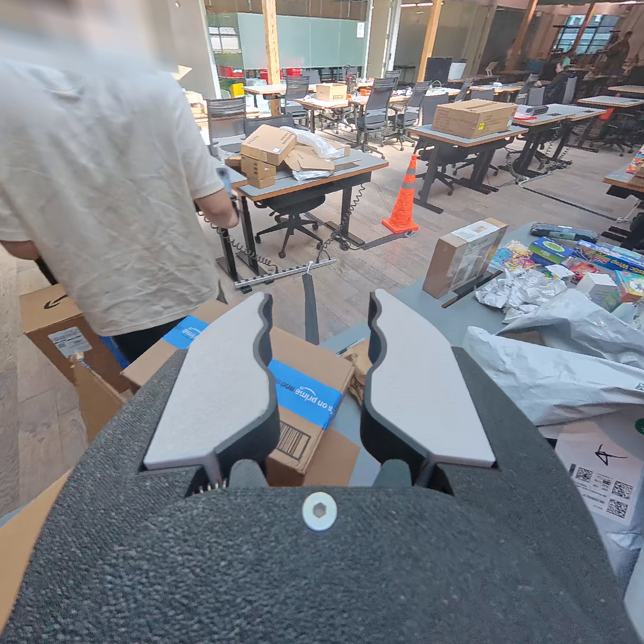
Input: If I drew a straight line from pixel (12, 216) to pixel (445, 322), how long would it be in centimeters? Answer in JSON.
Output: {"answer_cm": 119.3}
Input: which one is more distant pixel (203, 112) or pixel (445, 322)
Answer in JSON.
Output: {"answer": "pixel (203, 112)"}
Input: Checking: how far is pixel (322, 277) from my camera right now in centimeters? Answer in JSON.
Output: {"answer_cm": 242.9}
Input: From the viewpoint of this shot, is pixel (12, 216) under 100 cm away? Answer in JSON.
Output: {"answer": true}
